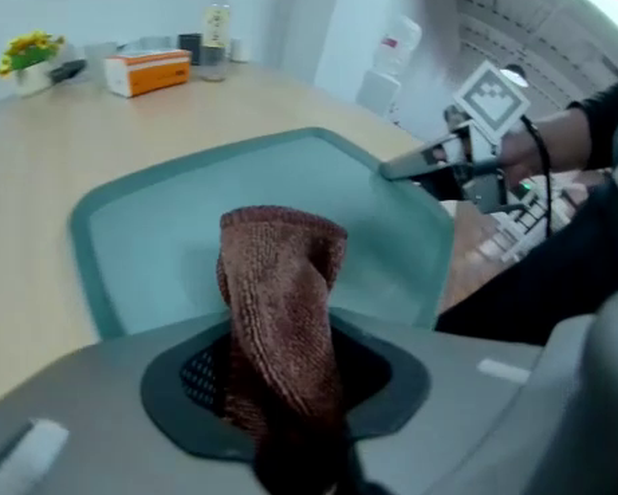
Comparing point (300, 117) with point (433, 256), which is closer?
point (433, 256)

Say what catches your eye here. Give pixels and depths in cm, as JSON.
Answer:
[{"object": "brown cloth", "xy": [279, 290], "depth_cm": 8.6}]

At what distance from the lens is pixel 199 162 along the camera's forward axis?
0.17 m

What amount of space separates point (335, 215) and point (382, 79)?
1.59 meters

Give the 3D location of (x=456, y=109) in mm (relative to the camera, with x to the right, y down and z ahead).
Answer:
(181, -152, 178)

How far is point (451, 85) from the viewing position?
2871mm

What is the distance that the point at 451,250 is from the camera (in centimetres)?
20.5

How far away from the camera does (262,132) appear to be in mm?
249

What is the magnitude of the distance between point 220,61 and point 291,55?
29.63 inches

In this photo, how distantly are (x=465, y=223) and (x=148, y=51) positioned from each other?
8.890ft

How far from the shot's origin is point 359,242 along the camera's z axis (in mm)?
183

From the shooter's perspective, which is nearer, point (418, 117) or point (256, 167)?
point (256, 167)

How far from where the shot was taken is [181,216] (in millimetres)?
137

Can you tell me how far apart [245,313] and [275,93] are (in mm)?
493

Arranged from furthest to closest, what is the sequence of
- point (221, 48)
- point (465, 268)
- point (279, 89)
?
point (465, 268)
point (279, 89)
point (221, 48)

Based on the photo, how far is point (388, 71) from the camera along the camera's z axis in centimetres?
111.4

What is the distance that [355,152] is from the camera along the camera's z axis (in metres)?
0.28

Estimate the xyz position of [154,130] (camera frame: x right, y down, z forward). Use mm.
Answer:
(-195, -143, 183)
